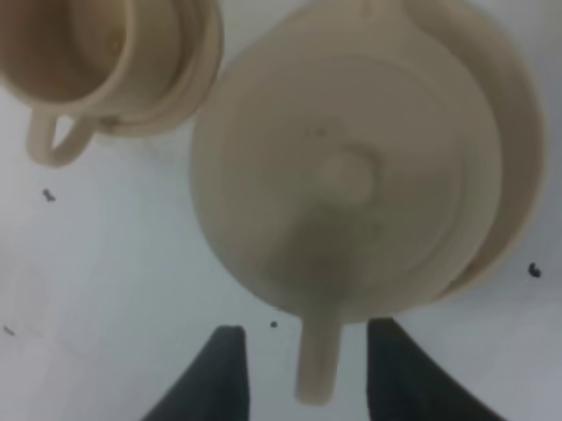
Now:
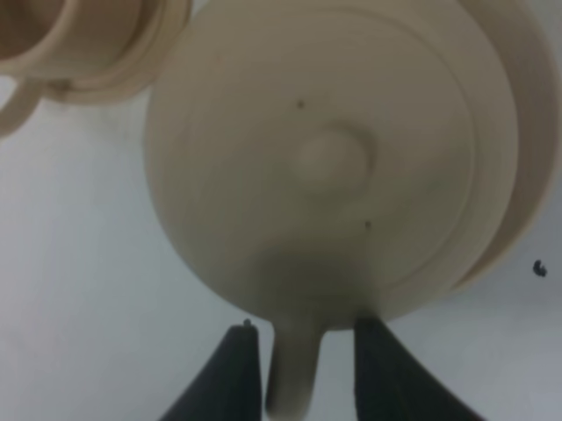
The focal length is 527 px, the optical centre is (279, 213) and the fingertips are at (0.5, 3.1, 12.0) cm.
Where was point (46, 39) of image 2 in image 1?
[107, 83]
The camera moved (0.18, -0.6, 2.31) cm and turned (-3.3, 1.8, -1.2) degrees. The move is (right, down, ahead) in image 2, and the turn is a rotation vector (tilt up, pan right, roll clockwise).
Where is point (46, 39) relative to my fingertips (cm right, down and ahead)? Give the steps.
Same point in image 1: (107, 83)
Lens distortion: small
With the camera's turn undone = (107, 83) rotated by (3.3, -1.8, 1.2) degrees = (89, 45)
Disparity in x = 89 − 46 = 43 px
Pixels from centre = 89 − 279 = -190 px
Depth = (focal length × move right − pixels from centre × move ahead) / disparity = (527 × 0.18 − (-190) × 2.31) / 43 = (94.86 − (-438.9)) / 43 = 533.76 / 43 = 12.4 cm
Right of the camera = (x − centre x) × depth / focal length = (46 − 279) × 12.4 / 527 = -5.5 cm
Down from the camera = (y − centre y) × depth / focal length = (39 − 213) × 12.4 / 527 = -4.1 cm
From the fingertips = (right, down, depth) − fingertips = (-5.5, -4.1, 12.4) − (0.5, 3.1, 12.0) = (-6.0, -7.2, 0.4) cm
Between the fingers? no
